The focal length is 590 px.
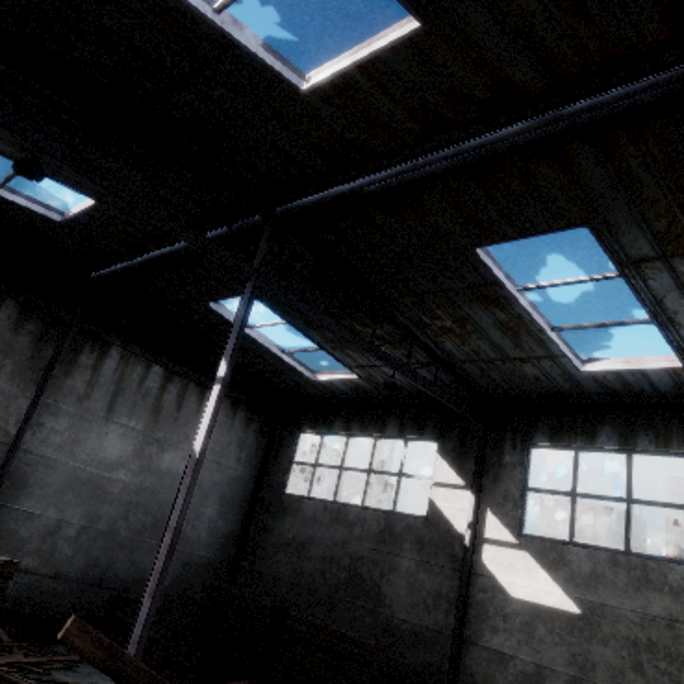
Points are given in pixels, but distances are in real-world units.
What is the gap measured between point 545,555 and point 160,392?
1110cm

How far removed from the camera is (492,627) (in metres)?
13.6

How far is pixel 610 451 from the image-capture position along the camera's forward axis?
529 inches

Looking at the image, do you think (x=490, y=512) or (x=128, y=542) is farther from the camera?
(x=128, y=542)

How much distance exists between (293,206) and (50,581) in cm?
1175

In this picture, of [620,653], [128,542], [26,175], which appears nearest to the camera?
[26,175]

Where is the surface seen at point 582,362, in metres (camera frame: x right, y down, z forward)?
(4.97, 0.35, 12.82)

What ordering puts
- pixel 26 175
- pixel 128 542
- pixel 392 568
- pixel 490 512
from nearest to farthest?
pixel 26 175, pixel 490 512, pixel 392 568, pixel 128 542

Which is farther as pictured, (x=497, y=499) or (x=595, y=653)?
(x=497, y=499)

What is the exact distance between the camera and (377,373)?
1638 centimetres

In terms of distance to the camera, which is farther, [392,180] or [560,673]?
[560,673]

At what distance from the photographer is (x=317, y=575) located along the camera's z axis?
1724 centimetres

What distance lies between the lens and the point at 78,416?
52.4ft

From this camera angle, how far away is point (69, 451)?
15.8m

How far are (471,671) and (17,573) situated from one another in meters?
10.8

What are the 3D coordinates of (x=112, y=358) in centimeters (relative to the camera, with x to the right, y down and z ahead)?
(-661, 42, 1672)

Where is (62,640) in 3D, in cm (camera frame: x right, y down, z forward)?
(-290, 303, 630)

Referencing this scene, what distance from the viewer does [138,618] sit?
338 inches

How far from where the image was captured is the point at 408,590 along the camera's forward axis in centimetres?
1526

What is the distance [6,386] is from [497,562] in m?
12.5

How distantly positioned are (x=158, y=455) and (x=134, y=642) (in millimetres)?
9623

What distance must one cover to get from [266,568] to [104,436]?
6.33m

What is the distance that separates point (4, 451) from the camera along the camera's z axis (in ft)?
47.8
